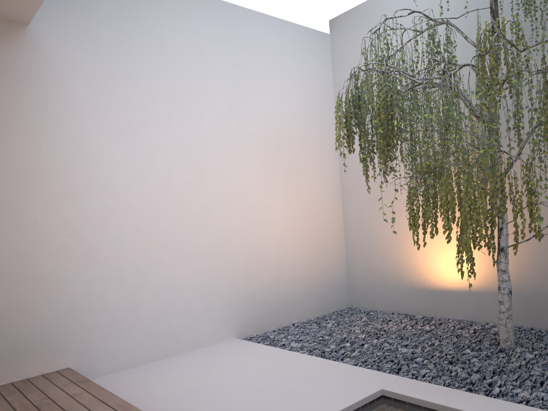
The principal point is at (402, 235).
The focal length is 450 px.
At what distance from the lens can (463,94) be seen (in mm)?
3248

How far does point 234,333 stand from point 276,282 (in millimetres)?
648

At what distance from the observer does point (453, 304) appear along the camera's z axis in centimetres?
442

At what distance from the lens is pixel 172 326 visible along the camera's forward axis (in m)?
3.86

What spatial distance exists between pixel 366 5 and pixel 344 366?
376cm

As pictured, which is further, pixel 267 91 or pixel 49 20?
pixel 267 91

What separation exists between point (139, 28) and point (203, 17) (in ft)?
1.99

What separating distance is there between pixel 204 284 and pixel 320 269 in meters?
1.33

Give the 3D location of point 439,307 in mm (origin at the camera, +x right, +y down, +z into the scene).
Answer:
(406, 721, 4534)

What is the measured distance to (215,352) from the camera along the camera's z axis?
387cm

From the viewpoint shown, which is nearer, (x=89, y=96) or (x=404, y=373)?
(x=404, y=373)

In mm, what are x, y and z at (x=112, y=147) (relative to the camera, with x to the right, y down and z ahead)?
(-2282, -691, 3537)

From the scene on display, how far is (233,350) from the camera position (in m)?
3.89

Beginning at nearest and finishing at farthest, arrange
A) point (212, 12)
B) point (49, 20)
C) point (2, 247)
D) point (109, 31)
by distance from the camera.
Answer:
1. point (2, 247)
2. point (49, 20)
3. point (109, 31)
4. point (212, 12)

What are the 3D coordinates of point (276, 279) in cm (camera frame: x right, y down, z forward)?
(-128, 45, 465)

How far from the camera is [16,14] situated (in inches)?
118

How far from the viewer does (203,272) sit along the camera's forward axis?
4074 millimetres

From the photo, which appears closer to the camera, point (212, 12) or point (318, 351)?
point (318, 351)

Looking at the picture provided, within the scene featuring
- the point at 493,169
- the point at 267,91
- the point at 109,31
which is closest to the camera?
the point at 493,169

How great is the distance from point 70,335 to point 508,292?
128 inches

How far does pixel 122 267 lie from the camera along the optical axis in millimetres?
3580

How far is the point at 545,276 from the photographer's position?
3784mm

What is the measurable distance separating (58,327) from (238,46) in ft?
9.40
